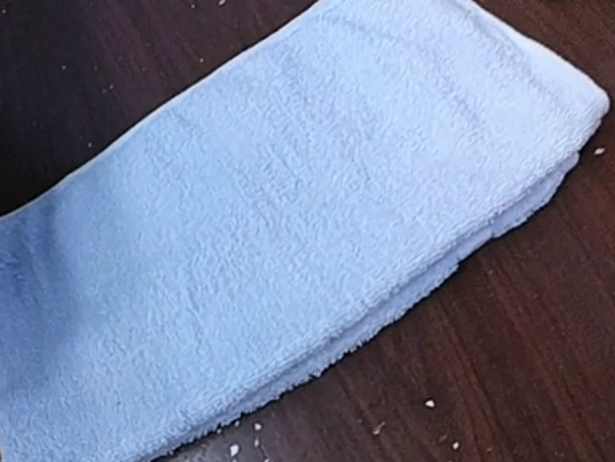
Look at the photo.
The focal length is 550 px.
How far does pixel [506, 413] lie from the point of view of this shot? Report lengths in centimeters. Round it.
21
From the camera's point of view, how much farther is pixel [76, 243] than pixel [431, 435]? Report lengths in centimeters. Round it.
6
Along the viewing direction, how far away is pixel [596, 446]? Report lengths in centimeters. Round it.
20
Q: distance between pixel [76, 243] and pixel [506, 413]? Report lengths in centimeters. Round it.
23
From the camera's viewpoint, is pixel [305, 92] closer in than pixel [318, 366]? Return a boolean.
False
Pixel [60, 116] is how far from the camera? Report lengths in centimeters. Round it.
34
